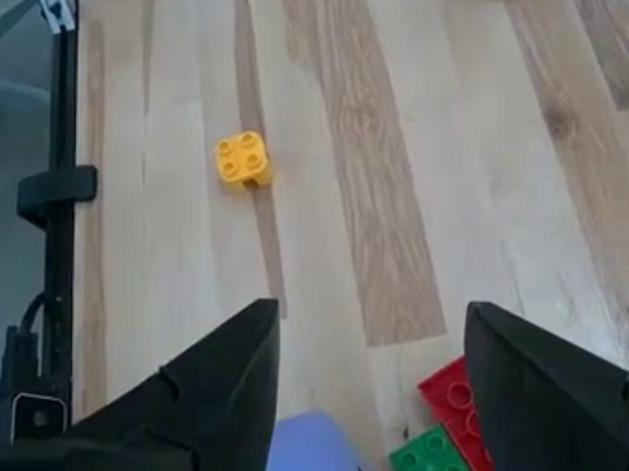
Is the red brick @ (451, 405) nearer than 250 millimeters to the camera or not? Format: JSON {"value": false}
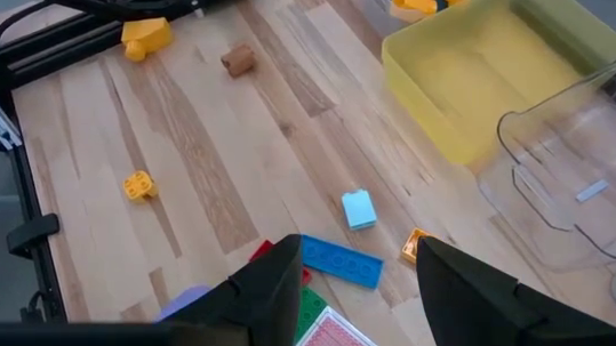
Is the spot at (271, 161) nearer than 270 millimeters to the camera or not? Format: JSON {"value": false}
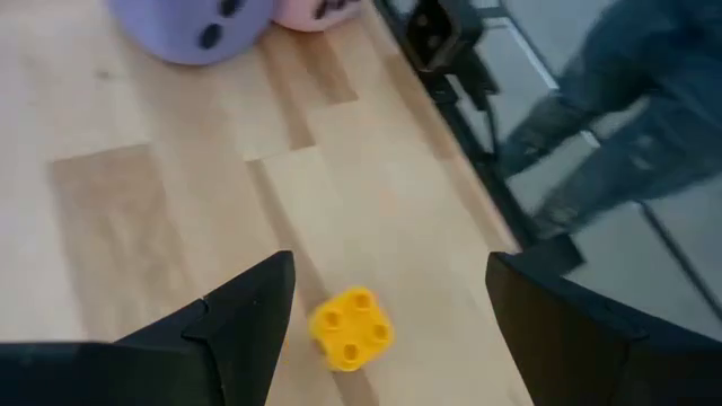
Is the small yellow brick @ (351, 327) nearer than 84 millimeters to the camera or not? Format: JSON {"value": false}
